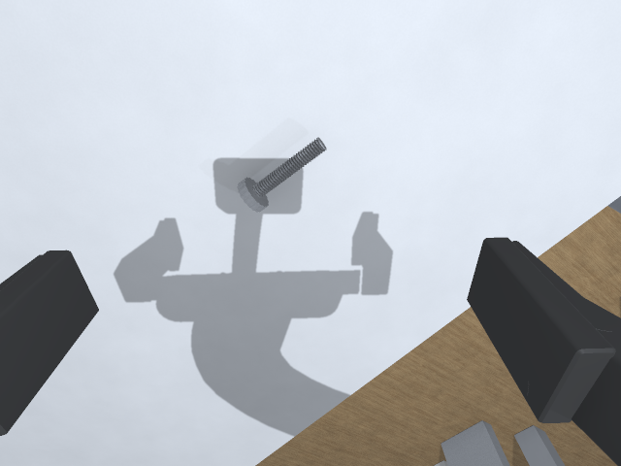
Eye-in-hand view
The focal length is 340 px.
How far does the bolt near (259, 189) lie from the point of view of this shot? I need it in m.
0.178 m
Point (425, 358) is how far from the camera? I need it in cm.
135.7 cm
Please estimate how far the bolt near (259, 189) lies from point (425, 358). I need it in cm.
138.4 cm
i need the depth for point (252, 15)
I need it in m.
0.147 m
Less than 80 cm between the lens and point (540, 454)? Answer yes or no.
no
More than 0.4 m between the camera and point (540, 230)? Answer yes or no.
no
